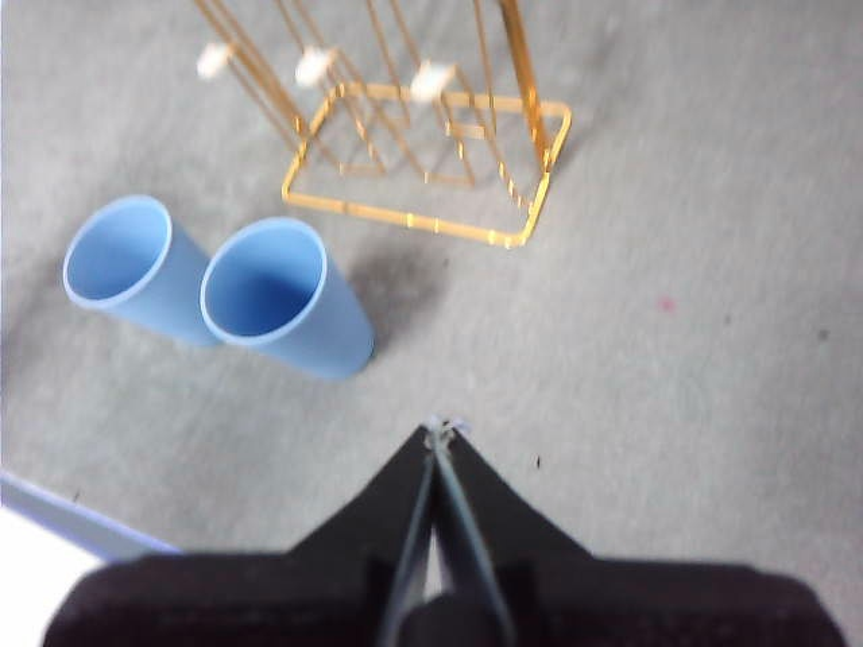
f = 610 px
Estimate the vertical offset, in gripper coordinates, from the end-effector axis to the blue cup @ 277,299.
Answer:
Down 2.7 inches.
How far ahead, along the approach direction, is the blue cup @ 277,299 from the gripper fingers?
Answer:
11.4 inches.
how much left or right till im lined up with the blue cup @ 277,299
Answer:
Left 4.5 inches.
